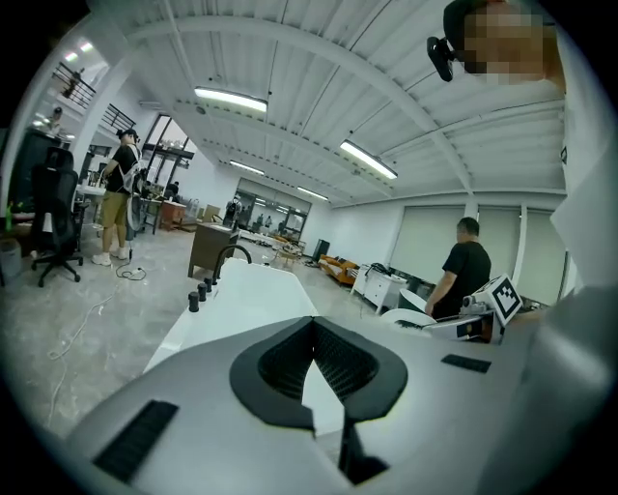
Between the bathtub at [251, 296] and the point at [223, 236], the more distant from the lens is the point at [223, 236].
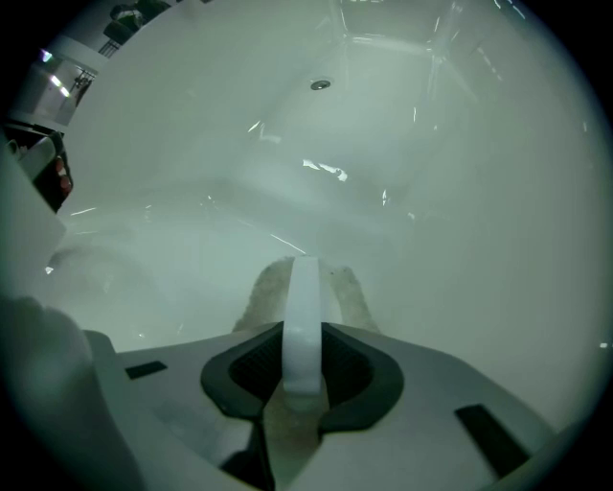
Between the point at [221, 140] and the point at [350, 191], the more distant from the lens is the point at [221, 140].
